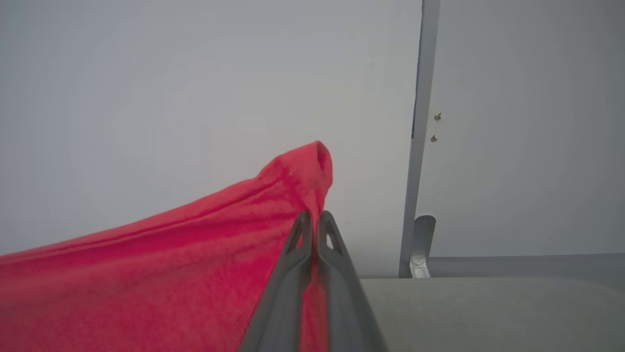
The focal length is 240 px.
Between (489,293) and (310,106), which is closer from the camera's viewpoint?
(489,293)

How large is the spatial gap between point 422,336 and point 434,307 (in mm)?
39

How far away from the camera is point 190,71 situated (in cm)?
35.8

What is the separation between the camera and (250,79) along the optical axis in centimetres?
36.2

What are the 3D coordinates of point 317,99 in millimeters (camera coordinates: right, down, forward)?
(10, -117, 372)

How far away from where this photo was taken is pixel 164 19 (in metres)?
0.333

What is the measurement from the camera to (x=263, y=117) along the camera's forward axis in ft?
1.261

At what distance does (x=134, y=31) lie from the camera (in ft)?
1.109

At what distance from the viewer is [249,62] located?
352mm

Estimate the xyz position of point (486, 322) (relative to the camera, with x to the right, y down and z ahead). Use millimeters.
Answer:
(194, 163, 261)

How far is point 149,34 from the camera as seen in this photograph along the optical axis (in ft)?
1.113

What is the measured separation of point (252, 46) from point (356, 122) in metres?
0.189

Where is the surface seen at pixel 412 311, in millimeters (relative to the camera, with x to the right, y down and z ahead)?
(120, 160, 284)

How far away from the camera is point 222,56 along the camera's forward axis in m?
0.350

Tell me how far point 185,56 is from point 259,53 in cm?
10.9

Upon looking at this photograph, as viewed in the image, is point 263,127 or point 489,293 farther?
point 263,127

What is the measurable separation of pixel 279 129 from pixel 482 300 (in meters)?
0.355

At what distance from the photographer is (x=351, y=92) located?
0.371 metres

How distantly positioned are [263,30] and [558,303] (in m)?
0.504

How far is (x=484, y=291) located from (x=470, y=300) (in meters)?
0.025
